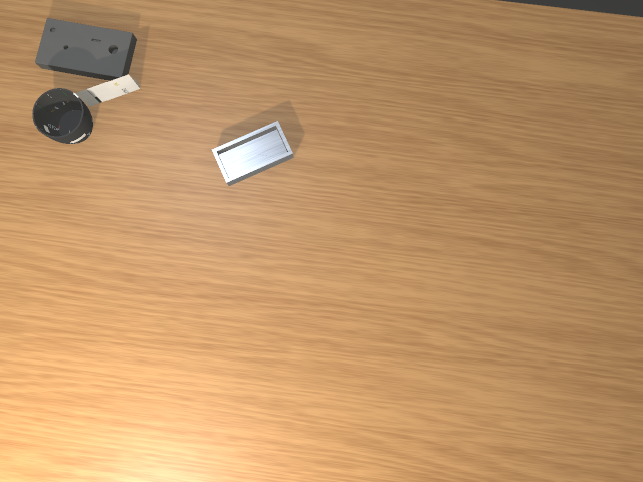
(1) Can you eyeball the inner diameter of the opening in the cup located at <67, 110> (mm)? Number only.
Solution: 66
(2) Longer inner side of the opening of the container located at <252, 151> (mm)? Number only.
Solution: 94
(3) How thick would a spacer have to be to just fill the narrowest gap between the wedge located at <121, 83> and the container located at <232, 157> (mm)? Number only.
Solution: 152
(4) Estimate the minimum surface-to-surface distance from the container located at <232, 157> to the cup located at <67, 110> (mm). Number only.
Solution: 175
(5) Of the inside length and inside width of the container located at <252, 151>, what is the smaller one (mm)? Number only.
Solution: 43
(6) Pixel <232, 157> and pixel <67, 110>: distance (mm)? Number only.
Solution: 254
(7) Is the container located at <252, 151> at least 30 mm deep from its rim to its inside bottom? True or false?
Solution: false
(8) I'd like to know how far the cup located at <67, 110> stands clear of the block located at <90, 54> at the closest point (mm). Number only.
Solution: 47
